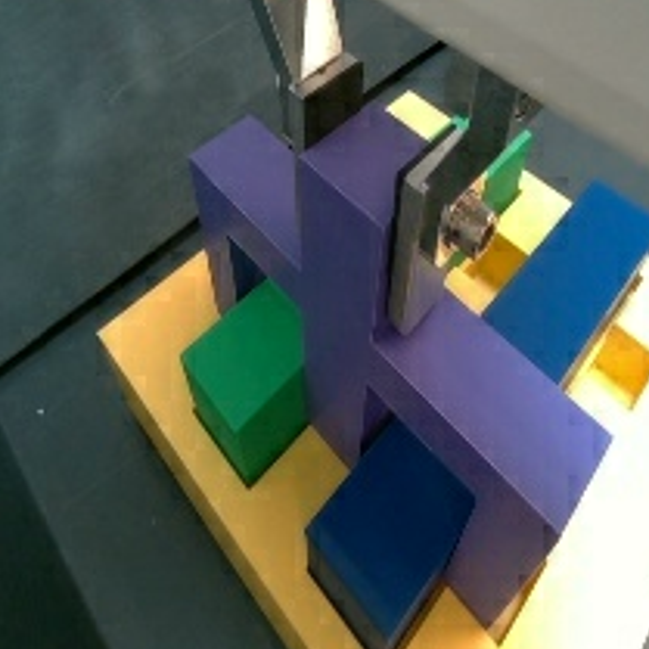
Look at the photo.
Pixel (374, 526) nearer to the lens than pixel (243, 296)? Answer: yep
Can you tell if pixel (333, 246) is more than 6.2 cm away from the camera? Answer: yep
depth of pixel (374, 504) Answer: around 15.8 cm
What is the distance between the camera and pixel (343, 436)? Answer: around 18.7 cm
